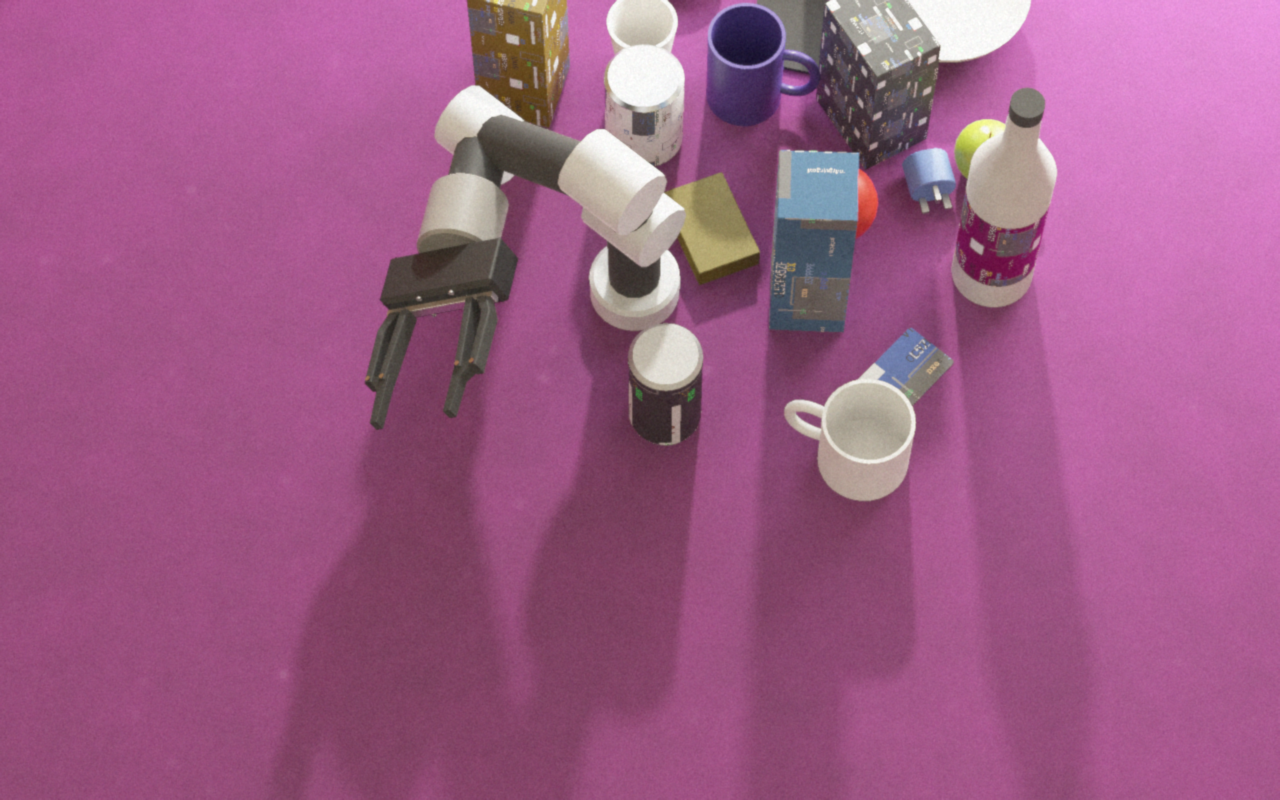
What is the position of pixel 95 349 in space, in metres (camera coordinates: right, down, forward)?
(-0.506, -0.047, 2.774)

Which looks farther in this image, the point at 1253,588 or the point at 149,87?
the point at 149,87

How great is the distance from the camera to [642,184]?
8.318ft

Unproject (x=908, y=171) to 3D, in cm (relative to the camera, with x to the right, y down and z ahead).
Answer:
(25.4, -21.6, 282.3)

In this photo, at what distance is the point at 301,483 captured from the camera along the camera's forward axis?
106.83 inches

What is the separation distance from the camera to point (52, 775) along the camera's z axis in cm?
259.3

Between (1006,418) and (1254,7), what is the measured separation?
52.1 cm

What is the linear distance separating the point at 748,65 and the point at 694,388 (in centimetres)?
41.0

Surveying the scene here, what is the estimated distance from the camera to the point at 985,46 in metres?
2.895

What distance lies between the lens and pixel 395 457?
8.939 feet

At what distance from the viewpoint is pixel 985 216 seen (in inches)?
104.37

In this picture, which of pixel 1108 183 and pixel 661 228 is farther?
pixel 1108 183

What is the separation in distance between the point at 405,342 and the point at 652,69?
37.1 centimetres

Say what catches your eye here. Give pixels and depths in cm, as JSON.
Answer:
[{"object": "charger", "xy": [929, 177], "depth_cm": 280.9}, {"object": "box", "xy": [713, 229], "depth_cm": 279.9}]

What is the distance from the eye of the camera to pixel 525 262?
281.2 cm

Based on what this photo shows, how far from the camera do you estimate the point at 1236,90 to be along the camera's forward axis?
2.891 meters

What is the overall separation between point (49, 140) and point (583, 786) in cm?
83.3
